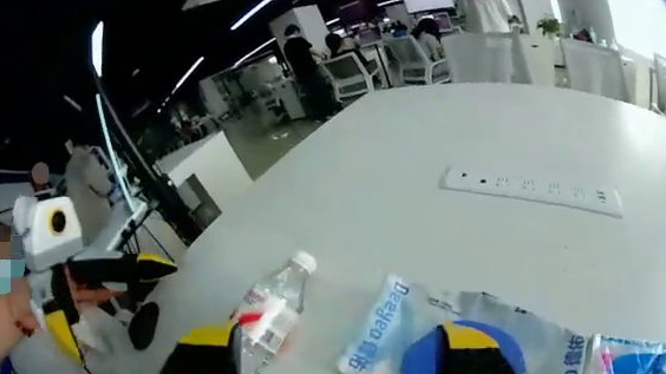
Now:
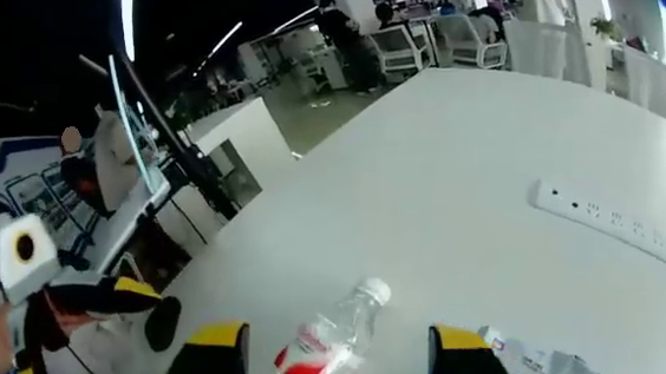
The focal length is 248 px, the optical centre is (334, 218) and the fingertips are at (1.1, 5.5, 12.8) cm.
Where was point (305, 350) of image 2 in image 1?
[250, 303]
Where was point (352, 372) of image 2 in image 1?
[290, 323]
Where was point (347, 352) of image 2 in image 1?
[282, 303]
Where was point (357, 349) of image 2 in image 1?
[291, 304]
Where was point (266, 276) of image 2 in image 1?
[227, 275]
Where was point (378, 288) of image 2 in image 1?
[305, 259]
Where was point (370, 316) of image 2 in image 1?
[302, 282]
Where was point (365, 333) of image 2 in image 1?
[297, 293]
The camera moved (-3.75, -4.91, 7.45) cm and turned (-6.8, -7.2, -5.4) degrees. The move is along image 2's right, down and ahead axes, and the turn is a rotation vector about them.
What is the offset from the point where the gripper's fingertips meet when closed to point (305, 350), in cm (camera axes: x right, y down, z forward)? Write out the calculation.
In image 1: (250, 303)
Lens distortion: too large to triangulate
Depth by eye ≈ 16.6 cm
Right of the camera ≈ -2.2 cm
Down from the camera ≈ 9.9 cm
From the fingertips = (right, down, depth) - fingertips = (-2.2, 9.9, 16.6) - (1.1, 5.5, 12.8) = (-3.3, 4.4, 3.8) cm
Between the fingers? no
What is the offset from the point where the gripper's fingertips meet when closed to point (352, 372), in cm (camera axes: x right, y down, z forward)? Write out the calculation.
In image 1: (290, 323)
Lens distortion: too large to triangulate
Depth by eye ≈ 17.4 cm
Right of the camera ≈ 1.4 cm
Down from the camera ≈ 12.5 cm
From the fingertips = (right, down, depth) - fingertips = (1.4, 12.5, 17.4) - (1.1, 5.5, 12.8) = (0.3, 7.0, 4.6) cm
Between the fingers? no
